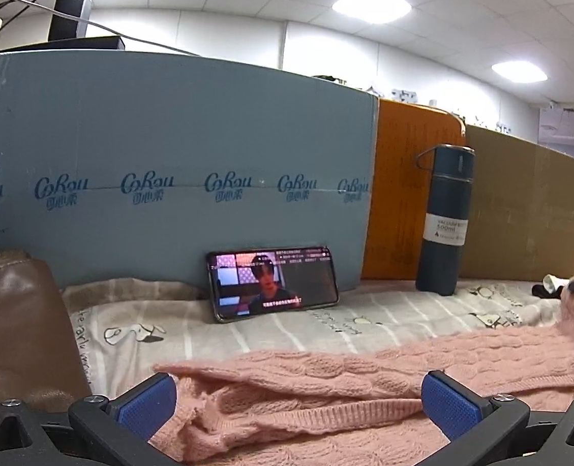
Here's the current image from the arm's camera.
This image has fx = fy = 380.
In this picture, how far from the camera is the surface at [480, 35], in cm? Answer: ~327.0 cm
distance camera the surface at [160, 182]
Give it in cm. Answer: ~36.0 cm
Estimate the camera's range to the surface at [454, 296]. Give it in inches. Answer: ~20.4 in
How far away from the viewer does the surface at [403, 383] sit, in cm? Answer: ~22.5 cm
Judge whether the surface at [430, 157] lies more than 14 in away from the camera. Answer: yes
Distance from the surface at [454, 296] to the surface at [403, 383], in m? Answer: ~0.339 m
